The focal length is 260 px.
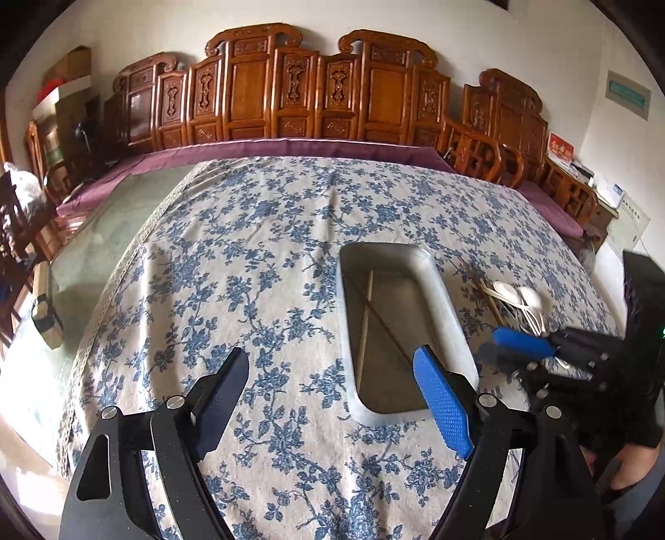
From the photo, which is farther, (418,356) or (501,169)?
(501,169)

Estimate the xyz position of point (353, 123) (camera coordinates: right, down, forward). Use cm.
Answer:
(10.8, -80.9, 112.1)

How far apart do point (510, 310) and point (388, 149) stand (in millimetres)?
1024

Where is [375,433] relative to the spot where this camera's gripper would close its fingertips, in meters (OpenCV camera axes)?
(0.042, 0.112, 0.085)

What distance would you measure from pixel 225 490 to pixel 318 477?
0.294 ft

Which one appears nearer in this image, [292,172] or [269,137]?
[292,172]

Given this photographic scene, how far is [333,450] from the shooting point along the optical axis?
0.20m

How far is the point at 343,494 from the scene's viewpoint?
172 mm

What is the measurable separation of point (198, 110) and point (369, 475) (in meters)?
1.57

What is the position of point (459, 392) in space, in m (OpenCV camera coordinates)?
(0.047, 0.041, 0.081)

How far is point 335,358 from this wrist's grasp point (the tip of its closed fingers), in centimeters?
14.8

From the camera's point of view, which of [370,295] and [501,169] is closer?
[370,295]

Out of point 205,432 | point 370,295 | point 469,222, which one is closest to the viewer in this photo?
point 205,432

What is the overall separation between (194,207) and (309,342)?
0.38m

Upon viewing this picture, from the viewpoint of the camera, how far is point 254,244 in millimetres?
386

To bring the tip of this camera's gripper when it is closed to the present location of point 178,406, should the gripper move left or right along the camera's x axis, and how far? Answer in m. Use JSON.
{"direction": "left", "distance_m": 0.053}

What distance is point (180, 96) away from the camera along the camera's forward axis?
942mm

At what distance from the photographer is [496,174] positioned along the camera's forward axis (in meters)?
0.75

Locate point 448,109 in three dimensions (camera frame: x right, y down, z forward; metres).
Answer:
(0.645, -0.959, 1.071)

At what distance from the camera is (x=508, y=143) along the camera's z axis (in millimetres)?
1118

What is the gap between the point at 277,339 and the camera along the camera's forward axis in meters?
0.28

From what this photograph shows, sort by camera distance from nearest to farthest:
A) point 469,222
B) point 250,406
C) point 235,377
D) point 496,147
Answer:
point 235,377 < point 250,406 < point 469,222 < point 496,147

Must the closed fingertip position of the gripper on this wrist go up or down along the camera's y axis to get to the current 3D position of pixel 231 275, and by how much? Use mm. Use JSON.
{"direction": "up", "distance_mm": 45}

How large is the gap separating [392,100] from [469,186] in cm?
77.4

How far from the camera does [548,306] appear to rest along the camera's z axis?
345mm

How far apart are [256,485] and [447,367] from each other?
237 millimetres

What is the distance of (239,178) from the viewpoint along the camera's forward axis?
547 millimetres
